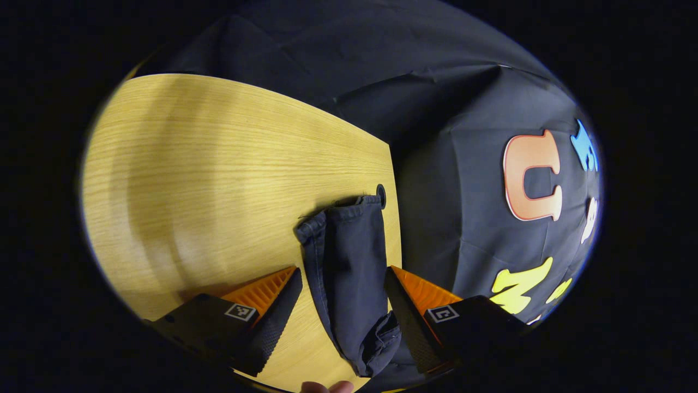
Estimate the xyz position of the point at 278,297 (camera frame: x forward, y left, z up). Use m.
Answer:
(0.089, 0.044, -0.071)

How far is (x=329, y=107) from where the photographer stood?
0.487 metres

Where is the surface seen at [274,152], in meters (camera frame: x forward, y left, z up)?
(0.147, 0.069, 0.050)

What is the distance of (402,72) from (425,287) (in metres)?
0.535

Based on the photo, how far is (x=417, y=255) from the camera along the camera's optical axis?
43.7 centimetres

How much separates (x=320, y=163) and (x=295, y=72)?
41.7 centimetres

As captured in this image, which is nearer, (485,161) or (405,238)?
(485,161)

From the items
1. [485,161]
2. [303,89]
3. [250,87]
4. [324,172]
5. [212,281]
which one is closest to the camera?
[212,281]

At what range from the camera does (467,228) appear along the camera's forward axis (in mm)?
367

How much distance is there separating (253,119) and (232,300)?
163 mm

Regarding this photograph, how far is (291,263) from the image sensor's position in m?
0.150

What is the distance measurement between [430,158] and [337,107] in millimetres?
328

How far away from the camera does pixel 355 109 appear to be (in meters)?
0.460

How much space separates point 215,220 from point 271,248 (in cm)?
5.7

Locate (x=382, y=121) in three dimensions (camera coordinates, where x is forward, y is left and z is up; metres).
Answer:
(0.442, -0.097, 0.252)

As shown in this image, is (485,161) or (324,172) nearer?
(324,172)

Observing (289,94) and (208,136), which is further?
(289,94)

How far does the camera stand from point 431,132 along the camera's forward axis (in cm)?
37.6

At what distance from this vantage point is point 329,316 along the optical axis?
17.5 centimetres

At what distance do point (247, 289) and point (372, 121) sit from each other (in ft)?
1.667

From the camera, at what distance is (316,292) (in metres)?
0.166

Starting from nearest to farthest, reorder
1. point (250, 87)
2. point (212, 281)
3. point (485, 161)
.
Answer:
1. point (212, 281)
2. point (250, 87)
3. point (485, 161)

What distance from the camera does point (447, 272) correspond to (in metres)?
0.397
